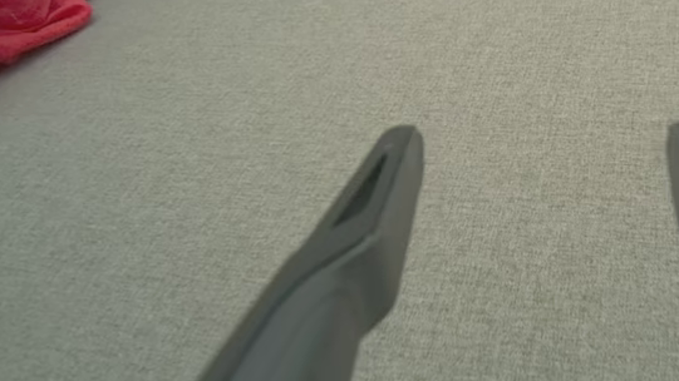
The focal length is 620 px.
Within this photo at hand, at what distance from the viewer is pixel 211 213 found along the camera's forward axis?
0.30 meters

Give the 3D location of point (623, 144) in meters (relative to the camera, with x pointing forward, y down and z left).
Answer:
(0.238, -0.017, -0.115)

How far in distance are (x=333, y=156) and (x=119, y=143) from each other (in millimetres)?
128

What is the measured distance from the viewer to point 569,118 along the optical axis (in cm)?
26.0

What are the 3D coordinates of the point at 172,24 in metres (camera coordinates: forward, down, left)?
(0.460, -0.116, 0.112)

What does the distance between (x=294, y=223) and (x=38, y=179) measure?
15.9 centimetres

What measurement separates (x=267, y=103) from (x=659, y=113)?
7.93 inches

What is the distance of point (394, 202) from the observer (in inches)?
3.73

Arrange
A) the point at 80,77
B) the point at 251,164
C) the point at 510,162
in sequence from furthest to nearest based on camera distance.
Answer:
the point at 80,77 > the point at 251,164 > the point at 510,162

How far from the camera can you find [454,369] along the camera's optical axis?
20.7 cm

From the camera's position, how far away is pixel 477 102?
0.945 feet

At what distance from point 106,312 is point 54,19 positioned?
0.955ft

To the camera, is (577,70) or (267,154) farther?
(267,154)

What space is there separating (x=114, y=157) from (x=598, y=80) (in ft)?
0.81

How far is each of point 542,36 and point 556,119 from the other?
0.237 feet

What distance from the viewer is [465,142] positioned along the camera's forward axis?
0.893ft

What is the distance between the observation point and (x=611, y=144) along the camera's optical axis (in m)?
0.24

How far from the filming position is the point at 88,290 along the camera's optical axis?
29.6 cm

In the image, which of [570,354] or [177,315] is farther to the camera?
[177,315]

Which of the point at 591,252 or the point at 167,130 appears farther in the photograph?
the point at 167,130

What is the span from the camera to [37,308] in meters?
0.30

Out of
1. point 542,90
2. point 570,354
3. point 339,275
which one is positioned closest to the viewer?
point 339,275

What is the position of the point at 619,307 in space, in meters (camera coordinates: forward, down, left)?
(0.195, 0.040, -0.091)
